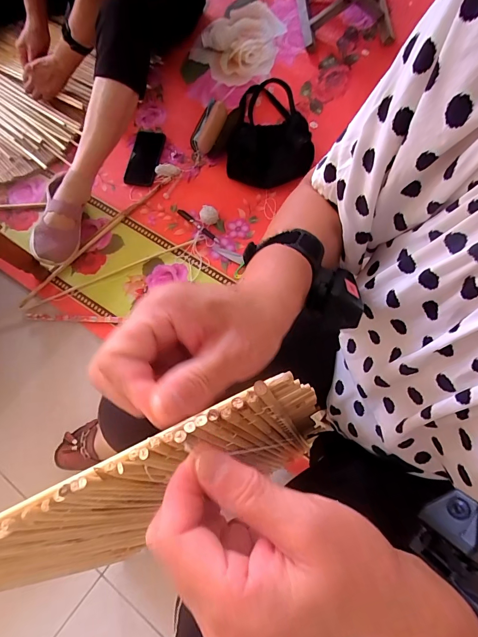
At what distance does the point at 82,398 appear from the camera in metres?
0.796

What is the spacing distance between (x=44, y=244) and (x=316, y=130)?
0.755m

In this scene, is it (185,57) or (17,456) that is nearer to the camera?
(17,456)

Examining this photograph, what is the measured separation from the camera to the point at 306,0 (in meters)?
1.070

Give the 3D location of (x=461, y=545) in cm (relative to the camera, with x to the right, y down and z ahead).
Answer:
(12.4, 12.7, 19.8)

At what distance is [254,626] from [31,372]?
872 millimetres

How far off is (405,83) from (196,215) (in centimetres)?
69.4

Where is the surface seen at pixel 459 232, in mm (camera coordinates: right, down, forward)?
(144, -56, 232)

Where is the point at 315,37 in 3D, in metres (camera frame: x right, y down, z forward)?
(0.224, -0.824, 1.041)

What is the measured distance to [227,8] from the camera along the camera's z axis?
1059 millimetres

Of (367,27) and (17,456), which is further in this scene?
(367,27)

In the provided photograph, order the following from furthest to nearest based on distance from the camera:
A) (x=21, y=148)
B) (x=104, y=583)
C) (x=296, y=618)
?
(x=21, y=148) → (x=104, y=583) → (x=296, y=618)

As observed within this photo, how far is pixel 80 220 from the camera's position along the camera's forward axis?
84.3 centimetres

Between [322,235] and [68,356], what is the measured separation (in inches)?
27.82

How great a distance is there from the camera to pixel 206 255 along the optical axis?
34.01 inches

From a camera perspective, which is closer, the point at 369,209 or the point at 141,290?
the point at 369,209

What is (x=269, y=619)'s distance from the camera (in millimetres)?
126

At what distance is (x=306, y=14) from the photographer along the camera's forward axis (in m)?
1.081

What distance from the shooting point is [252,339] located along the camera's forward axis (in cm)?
18.9

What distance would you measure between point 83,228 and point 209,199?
0.320 metres

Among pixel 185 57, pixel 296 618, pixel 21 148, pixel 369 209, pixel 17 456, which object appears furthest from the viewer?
pixel 185 57

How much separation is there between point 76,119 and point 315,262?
940mm

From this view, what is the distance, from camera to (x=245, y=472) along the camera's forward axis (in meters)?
0.160
